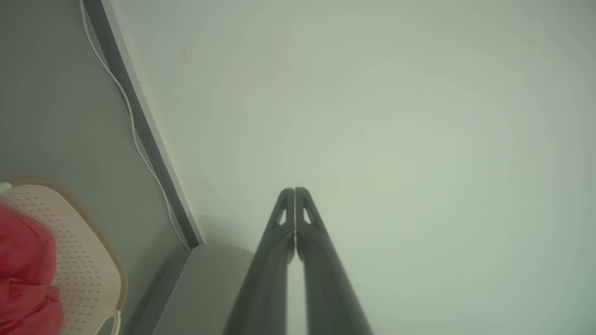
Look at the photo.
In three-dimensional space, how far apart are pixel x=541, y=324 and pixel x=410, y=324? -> Around 0.645 m.
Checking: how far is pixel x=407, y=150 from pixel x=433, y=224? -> Best guess: 0.314 m.
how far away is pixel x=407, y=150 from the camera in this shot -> The depth is 0.670 m.
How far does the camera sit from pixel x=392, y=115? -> It's roughly 0.619 m from the lens.
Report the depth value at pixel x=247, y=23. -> Around 0.522 m.
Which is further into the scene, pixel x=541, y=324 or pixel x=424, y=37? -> Pixel x=541, y=324 is deeper.
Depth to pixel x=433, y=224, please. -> Its depth is about 0.793 m.
